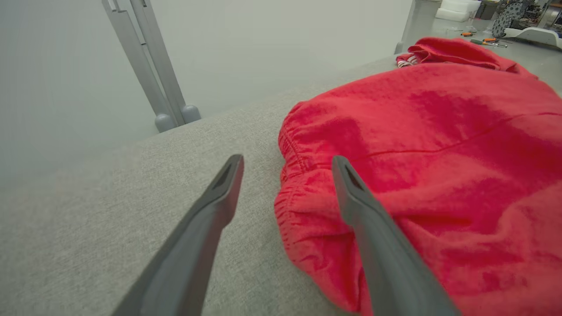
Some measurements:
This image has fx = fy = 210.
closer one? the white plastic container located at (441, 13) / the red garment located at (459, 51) The red garment
